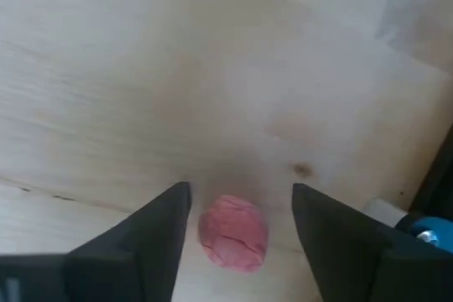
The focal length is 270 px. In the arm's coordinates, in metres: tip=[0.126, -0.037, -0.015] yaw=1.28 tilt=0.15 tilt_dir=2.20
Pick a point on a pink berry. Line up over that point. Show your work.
Pink berry: at (234, 233)
Going straight down, the gripper lands at: (247, 196)
Error right in the picture ≈ -0.007 m
Error up in the picture ≈ -0.004 m
Picture right, in the arm's axes = (cos(yaw), sin(yaw)) = (cos(1.28), sin(1.28)) = (0.287, 0.958)
Picture up, in the arm's axes = (-sin(yaw), cos(yaw)) = (-0.958, 0.287)
Move = error right × picture right + error up × picture up = -0.007 × (0.287, 0.958) + (-0.004) × (-0.958, 0.287) = (0.002, -0.008) m
Target = tip + move = (0.126, -0.037) + (0.002, -0.008) = (0.128, -0.045) m
Distance to move = √(0.002² + (-0.008)²) = 0.008 m
Lined up before the move (within 0.02 m)? 0.008 < 0.02, so yes
